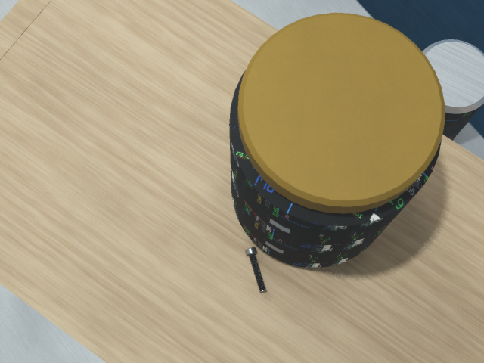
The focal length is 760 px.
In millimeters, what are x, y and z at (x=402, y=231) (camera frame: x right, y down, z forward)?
(89, 27, 418)

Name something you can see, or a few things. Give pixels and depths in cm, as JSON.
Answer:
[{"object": "bolt", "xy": [255, 268], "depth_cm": 40.7}]

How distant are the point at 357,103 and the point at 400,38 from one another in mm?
34

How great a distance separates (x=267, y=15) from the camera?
76.8cm

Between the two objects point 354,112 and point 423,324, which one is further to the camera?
point 423,324

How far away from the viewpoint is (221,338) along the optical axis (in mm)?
401

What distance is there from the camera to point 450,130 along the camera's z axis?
0.656 meters

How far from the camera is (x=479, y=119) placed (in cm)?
143.4

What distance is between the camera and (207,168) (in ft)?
1.400

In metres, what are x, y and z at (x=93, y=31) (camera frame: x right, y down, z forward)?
(-0.088, -0.089, 0.449)

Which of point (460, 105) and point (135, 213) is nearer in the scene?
point (135, 213)

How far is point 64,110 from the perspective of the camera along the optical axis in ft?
1.429

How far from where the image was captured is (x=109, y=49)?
1.463ft

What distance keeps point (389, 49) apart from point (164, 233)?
173 millimetres

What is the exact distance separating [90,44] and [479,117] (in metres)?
1.120

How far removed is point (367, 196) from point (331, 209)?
15mm

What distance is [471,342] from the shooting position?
402 millimetres

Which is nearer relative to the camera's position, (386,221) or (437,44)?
(386,221)
